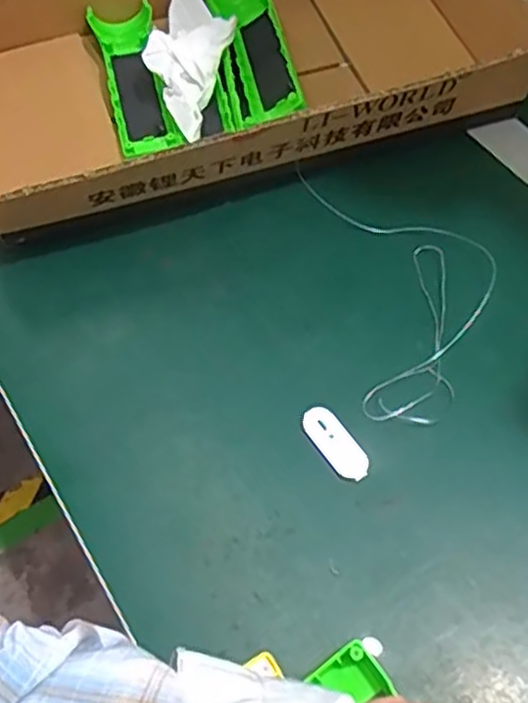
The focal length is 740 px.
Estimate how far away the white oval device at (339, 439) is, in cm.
43.5
